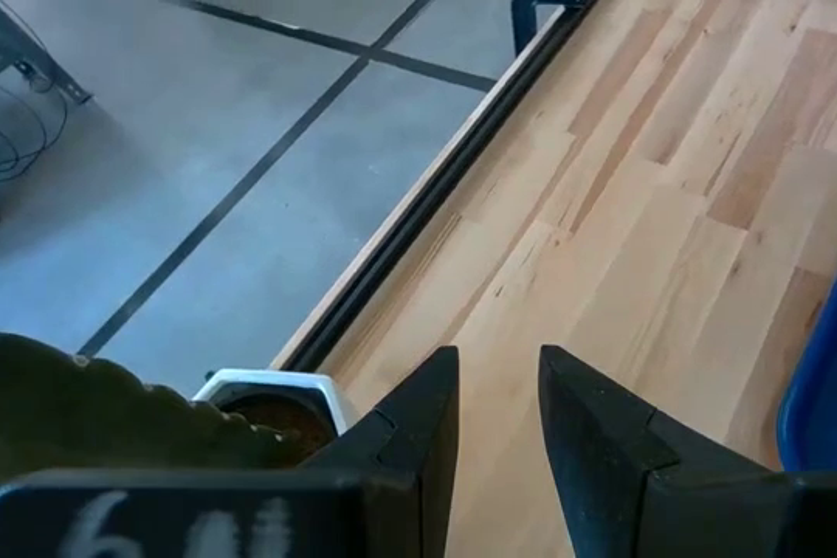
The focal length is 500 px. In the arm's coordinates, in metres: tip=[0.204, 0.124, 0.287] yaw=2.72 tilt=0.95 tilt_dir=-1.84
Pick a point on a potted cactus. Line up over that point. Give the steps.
Potted cactus: at (58, 409)
Where the gripper would land: (566, 539)
Gap right in the image ≈ -0.142 m
Gap up in the image ≈ 0.007 m
Image right, in the arm's axes = (cos(yaw), sin(yaw)) = (cos(2.72), sin(2.72)) = (-0.912, 0.409)
Image up, in the arm's axes = (-sin(yaw), cos(yaw)) = (-0.409, -0.912)
Move = gap right × image right + gap up × image up = -0.142 × (-0.912, 0.409) + 0.007 × (-0.409, -0.912) = (0.127, -0.064) m
New position = tip + move = (0.204, 0.124) + (0.127, -0.064) = (0.331, 0.060) m
Length of the move = √(0.127² + (-0.064)²) = 0.142 m
Lined up before the move (within 0.02 m)? 0.142 ≥ 0.02, so no
